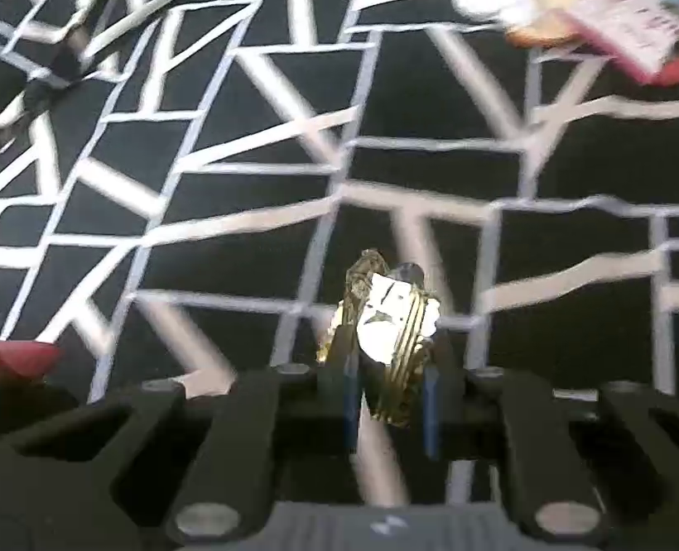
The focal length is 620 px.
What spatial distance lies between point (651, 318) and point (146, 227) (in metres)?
0.225

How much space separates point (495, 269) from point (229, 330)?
0.108m

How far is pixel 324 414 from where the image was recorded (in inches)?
3.62

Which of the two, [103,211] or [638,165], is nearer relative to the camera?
[638,165]

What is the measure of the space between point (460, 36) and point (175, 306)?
7.69 inches

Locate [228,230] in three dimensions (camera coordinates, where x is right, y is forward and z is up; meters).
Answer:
(-0.050, 0.274, 0.020)

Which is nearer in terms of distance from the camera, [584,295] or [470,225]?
[584,295]

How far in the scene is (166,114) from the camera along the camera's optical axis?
0.323 metres

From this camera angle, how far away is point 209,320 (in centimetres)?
25.3

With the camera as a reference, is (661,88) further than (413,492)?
Yes

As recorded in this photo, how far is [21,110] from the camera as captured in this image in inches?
13.23

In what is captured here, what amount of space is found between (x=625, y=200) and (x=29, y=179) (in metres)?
0.314

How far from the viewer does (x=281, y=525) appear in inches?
2.37

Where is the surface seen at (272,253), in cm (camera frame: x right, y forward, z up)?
(-2.8, 26.1, 0.9)

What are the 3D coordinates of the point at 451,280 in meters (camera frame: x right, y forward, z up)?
(0.043, 0.235, -0.002)

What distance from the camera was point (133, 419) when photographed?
0.081 metres

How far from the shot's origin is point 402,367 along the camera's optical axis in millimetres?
128

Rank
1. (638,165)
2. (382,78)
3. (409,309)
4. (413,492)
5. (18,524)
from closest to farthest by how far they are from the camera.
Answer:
1. (18,524)
2. (409,309)
3. (413,492)
4. (638,165)
5. (382,78)

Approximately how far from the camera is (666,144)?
0.239m

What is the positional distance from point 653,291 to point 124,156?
0.265 metres

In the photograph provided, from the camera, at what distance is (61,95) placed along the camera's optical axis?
354 millimetres

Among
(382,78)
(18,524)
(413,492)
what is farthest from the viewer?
(382,78)

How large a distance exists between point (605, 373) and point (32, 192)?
0.304m
